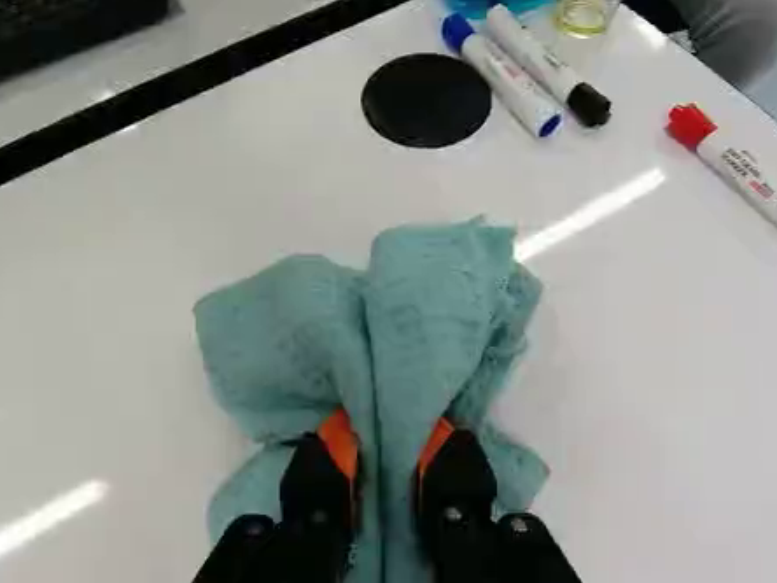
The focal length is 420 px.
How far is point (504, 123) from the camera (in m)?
0.28
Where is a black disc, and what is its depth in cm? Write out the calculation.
Position in the image: (427, 100)
Edges: (363, 101), (490, 101)
Apparent span = 490 - 363 = 127 px
Physical span ~ 8.8 cm
Distance = focal length * physical span / apparent span = 420 * 8.8 / 127 = 29.1 cm
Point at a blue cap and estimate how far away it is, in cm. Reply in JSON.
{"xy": [459, 30], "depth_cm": 29.5}
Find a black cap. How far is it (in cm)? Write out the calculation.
Position in the image: (590, 105)
Edges: (573, 89), (605, 121)
Apparent span = sqrt((605 - 573)**2 + (121 - 89)**2) = 45 px
Physical span ~ 3.0 cm
Distance = focal length * physical span / apparent span = 420 * 3.0 / 45 = 28.0 cm
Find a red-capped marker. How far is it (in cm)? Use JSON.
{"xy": [688, 123], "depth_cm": 26.4}
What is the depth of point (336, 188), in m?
0.27
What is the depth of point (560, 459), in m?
0.20
